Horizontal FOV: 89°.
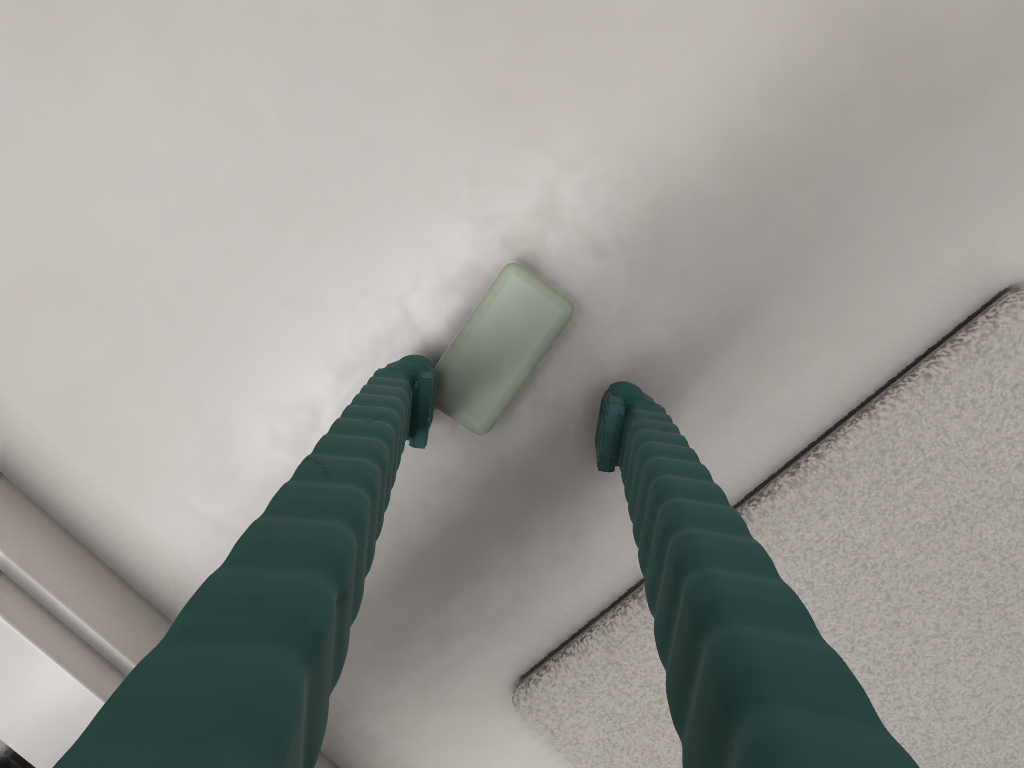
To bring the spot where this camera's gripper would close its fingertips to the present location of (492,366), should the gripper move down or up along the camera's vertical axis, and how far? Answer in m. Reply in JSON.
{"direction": "up", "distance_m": 0.026}

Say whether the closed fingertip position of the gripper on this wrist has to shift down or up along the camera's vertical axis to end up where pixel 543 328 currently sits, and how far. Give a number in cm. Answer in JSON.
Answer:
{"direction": "up", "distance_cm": 4.8}

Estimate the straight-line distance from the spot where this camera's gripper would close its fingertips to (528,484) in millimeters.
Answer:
67

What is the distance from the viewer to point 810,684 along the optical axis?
0.08 metres

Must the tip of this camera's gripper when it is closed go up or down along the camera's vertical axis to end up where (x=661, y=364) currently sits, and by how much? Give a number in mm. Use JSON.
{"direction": "up", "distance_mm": 28}

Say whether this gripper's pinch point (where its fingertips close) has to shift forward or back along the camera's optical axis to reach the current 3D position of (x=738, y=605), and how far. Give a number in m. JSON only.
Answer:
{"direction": "back", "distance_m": 0.203}

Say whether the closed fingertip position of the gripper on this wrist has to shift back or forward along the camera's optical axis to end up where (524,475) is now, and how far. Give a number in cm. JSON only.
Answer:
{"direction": "forward", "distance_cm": 4.1}

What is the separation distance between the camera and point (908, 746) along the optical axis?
35.1 cm

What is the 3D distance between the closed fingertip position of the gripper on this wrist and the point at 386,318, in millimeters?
102

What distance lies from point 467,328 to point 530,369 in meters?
0.04

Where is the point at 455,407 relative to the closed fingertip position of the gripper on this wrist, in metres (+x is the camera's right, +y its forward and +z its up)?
(-0.036, 0.009, 0.001)

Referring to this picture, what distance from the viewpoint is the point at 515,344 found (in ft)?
1.00

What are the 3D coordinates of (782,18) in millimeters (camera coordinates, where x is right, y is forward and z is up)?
(151, 291, 204)

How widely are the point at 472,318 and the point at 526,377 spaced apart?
0.155 feet

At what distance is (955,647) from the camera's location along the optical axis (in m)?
0.34

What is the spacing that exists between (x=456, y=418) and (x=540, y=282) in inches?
3.73

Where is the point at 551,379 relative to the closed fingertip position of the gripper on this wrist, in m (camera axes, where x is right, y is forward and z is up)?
(0.023, 0.029, 0.018)

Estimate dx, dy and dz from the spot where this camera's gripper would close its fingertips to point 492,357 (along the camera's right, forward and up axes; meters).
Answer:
(-0.014, 0.003, 0.031)

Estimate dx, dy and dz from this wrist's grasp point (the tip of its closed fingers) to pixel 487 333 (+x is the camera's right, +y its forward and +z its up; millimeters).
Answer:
(-17, 0, 45)

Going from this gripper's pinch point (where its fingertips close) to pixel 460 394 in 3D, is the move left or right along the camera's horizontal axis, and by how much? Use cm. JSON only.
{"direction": "left", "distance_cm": 3.3}
